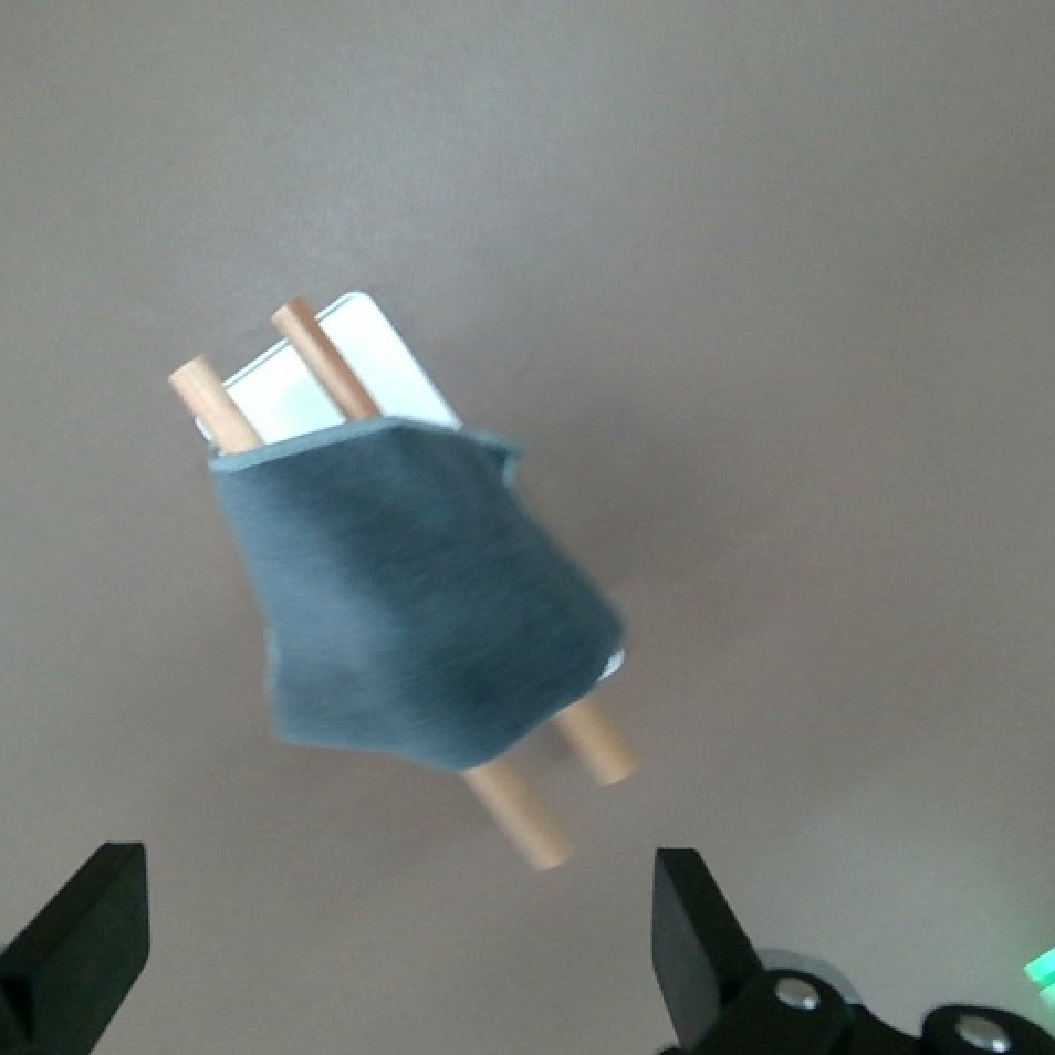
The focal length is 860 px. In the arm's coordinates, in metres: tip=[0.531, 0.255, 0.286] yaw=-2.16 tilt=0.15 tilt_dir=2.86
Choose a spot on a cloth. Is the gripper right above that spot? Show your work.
Cloth: pixel (408, 609)
Spot straight below the gripper: (410, 616)
Offset right in the image ≈ 0.000 m
Offset up in the image ≈ 0.002 m
Image right, in the arm's axes = (cos(yaw), sin(yaw)) = (cos(-2.16), sin(-2.16)) = (-0.556, -0.831)
Image up, in the arm's axes = (-sin(yaw), cos(yaw)) = (0.831, -0.556)
Move = offset right × image right + offset up × image up = 0.000 × (-0.556, -0.831) + 0.002 × (0.831, -0.556) = (0.002, -0.001) m
Goal = tip + move = (0.531, 0.255) + (0.002, -0.001) = (0.533, 0.254) m
Length of the move = √(0.002² + (-0.001)²) = 0.002 m
Lined up (within 0.02 m)? 0.002 < 0.02, so yes
